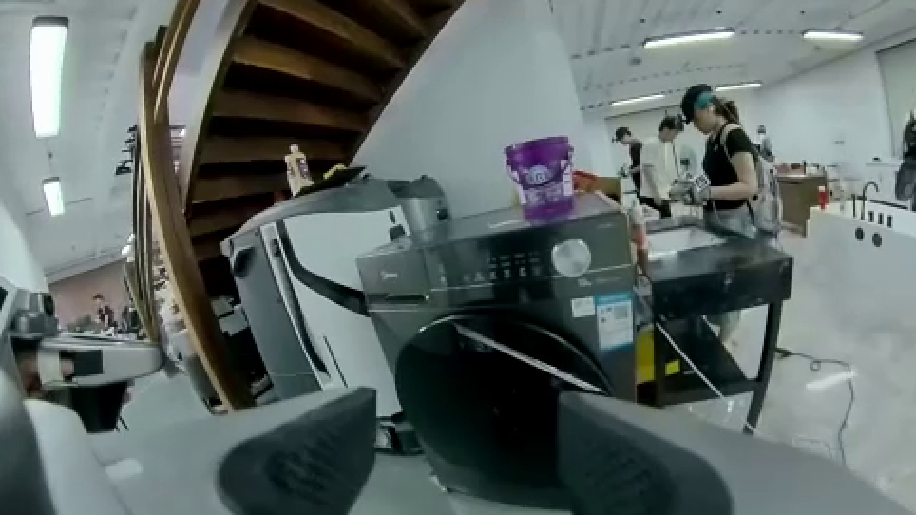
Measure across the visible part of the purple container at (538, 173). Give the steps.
True size ~ 14.0 cm
Edges: (514, 182), (572, 174)
Size in pixels = sqrt((572 - 514)**2 + (182 - 174)**2) = 59 px
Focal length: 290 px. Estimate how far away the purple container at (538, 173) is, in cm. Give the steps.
Depth = focal length * true size / size in pixels = 290 * 14.0 / 59 = 68.8 cm
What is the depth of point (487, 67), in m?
1.745
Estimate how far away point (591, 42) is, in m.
3.068
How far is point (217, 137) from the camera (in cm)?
118.5
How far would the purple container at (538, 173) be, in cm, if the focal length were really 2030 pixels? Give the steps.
Depth = focal length * true size / size in pixels = 2030 * 14.0 / 59 = 481.7 cm
